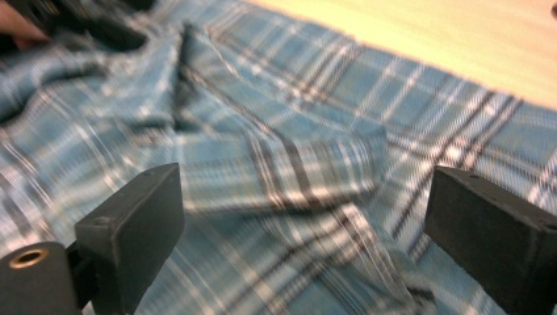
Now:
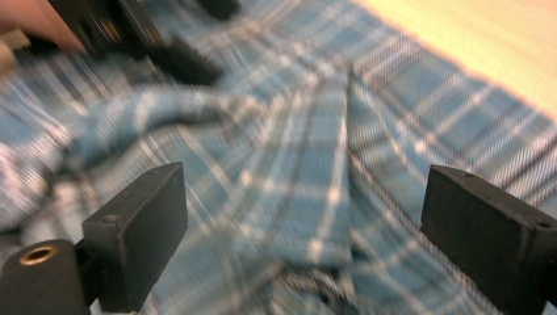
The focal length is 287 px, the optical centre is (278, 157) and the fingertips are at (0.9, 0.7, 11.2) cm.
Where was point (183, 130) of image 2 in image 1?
[77, 81]
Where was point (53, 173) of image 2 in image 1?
out of view
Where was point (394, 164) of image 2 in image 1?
[228, 78]
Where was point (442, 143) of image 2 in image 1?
[271, 64]
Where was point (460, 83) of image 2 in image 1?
[280, 22]
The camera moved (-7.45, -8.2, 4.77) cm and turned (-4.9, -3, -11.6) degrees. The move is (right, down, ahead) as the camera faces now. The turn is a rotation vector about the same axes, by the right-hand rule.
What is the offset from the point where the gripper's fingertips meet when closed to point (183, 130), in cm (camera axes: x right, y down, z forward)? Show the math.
Match in image 1: (77, 81)
Lens distortion: small
With the camera's turn undone = (77, 81) rotated by (4.9, 3, 11.6) degrees = (114, 19)
Disparity in y = 19 - 130 = -111 px
Pixels from centre = 19 - 157 = -138 px
Depth = (focal length * move down - pixels from centre * move ahead) / disparity = (287 * (-8.2) - (-138) * 4.77) / (-111) = (-2353.4 - (-658.26)) / (-111) = -1695.14 / (-111) = 15.3 cm
Right of the camera = (x - centre x) * depth / focal length = (183 - 278) * 15.3 / 287 = -5.1 cm
Down from the camera = (y - centre y) * depth / focal length = (130 - 157) * 15.3 / 287 = -1.4 cm
From the fingertips = (right, down, depth) - fingertips = (-5.1, -1.4, 15.3) - (0.9, 0.7, 11.2) = (-6.0, -2.1, 4.1) cm
Would closing now pinch that exact spot? no
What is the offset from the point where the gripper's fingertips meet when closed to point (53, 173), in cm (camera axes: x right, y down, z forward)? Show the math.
Match in image 1: out of view, so can't triangulate
Estimated depth ≈ 15.2 cm
Right of the camera ≈ -12.1 cm
Down from the camera ≈ 0.9 cm
From the fingertips = (right, down, depth) - fingertips = (-12.1, 0.9, 15.2) - (0.9, 0.7, 11.2) = (-13.0, 0.2, 4.0) cm
Would closing now pinch that exact spot? no
